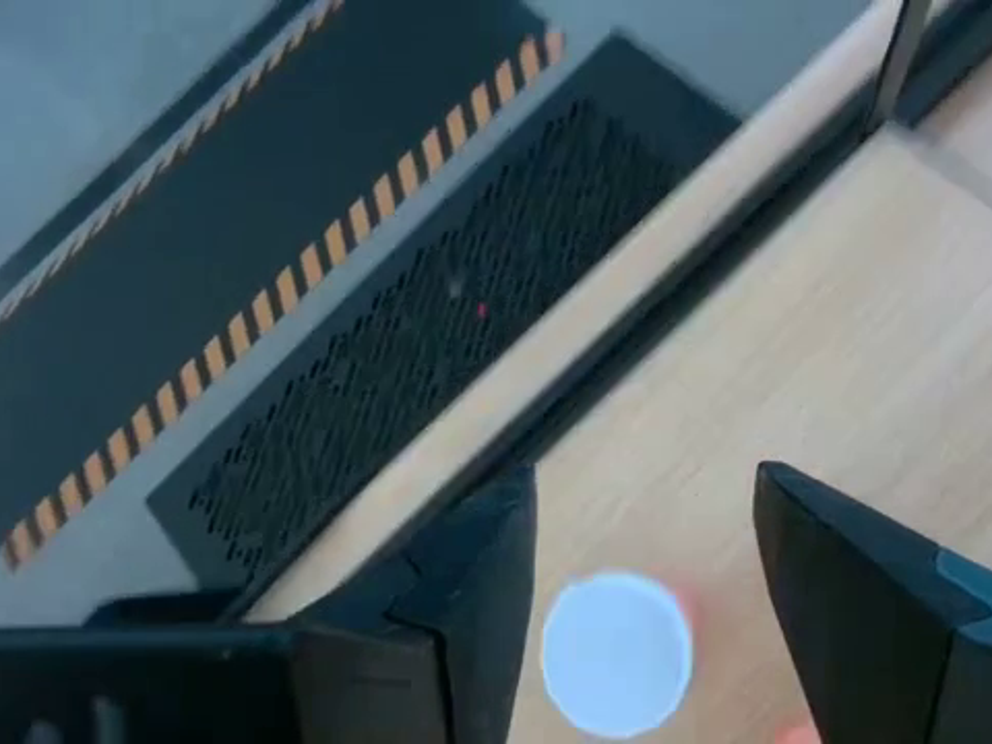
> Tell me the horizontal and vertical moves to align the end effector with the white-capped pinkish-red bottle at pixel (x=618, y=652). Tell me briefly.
0.4 centimeters to the left and 2.8 centimeters down, roughly.
